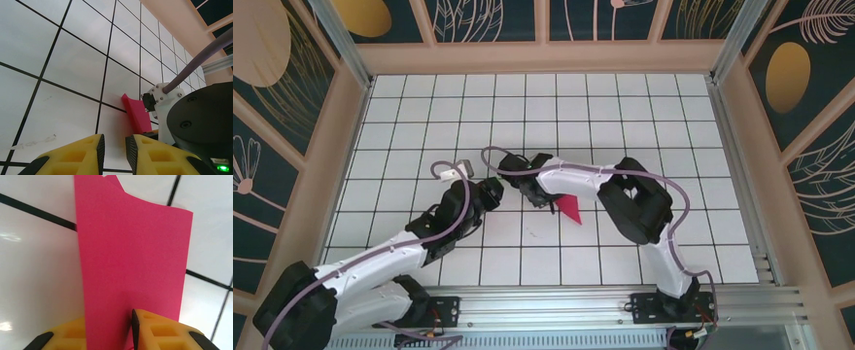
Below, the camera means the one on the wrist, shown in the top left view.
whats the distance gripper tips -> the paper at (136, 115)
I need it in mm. 191mm
